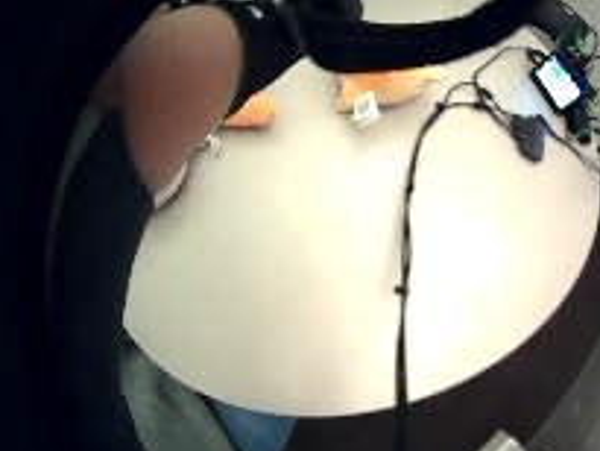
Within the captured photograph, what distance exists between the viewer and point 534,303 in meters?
0.195

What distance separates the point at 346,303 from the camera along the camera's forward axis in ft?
0.797

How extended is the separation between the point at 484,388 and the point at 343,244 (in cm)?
126.8

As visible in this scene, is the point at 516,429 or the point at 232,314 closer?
the point at 232,314

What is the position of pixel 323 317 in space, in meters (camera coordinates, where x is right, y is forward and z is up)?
(0.020, 0.243, -0.095)

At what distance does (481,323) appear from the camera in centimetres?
20.7

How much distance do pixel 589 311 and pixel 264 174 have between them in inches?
79.42

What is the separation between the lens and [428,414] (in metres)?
0.823

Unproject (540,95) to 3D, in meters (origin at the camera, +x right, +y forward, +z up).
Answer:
(0.452, 0.285, 0.325)

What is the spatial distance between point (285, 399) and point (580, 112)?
0.727 m

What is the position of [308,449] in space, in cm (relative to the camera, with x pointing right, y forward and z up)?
(-12.5, 92.6, -111.4)

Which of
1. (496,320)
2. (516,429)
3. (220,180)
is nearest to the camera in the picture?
(496,320)

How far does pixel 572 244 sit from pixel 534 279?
124 mm

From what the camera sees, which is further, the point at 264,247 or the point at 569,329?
the point at 569,329

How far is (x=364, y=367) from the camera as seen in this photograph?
222 mm

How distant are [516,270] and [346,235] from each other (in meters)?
0.231

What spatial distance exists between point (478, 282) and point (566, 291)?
7.23 inches

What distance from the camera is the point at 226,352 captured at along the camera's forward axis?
9.92 inches

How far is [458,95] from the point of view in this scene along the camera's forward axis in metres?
0.299

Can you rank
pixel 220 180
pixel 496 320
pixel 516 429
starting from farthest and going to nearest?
pixel 516 429 → pixel 220 180 → pixel 496 320

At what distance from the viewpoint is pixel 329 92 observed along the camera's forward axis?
320 mm

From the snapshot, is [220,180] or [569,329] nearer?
[220,180]

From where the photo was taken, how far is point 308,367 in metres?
0.232
